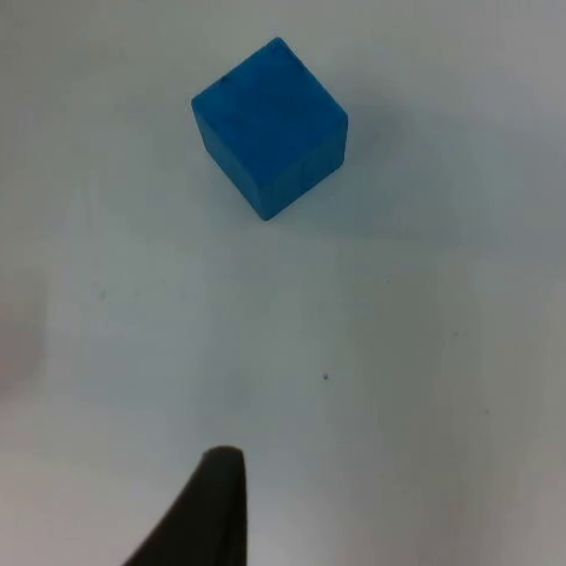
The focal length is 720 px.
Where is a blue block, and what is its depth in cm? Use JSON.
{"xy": [271, 124], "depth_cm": 30.6}
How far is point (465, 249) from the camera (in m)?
0.34
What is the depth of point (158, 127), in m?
0.36
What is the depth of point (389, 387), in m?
0.33
